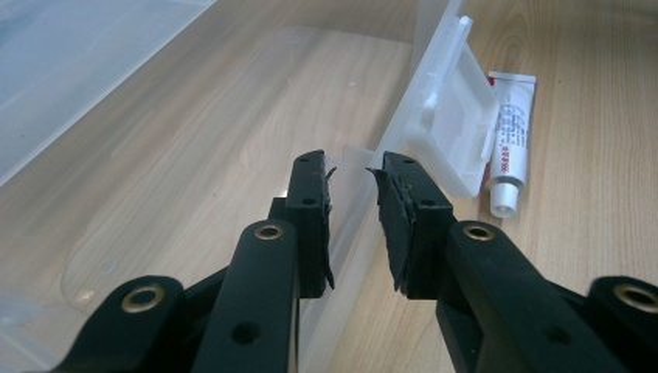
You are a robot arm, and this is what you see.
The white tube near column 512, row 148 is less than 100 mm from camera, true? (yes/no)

no

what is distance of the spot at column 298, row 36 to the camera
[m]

0.336 m

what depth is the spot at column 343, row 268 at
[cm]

19.7 cm

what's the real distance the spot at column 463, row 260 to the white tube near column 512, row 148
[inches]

6.6 in

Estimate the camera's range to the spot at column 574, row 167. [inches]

8.8 in

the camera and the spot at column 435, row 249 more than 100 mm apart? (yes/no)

no

